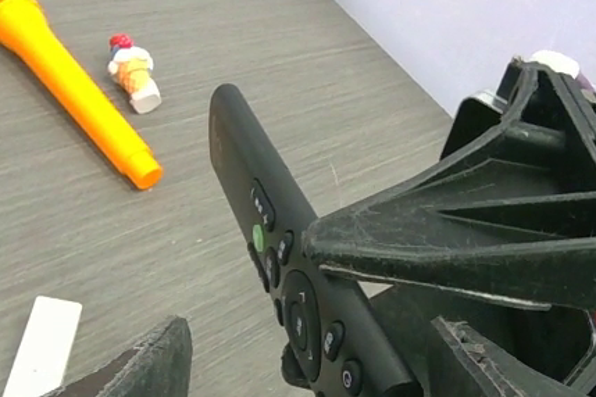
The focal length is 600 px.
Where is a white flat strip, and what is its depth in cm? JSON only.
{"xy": [40, 351], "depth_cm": 37.2}
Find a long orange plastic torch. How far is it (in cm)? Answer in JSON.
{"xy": [68, 81], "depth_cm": 50.9}
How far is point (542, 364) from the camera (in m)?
0.181
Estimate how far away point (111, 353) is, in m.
0.416
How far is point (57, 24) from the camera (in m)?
0.597
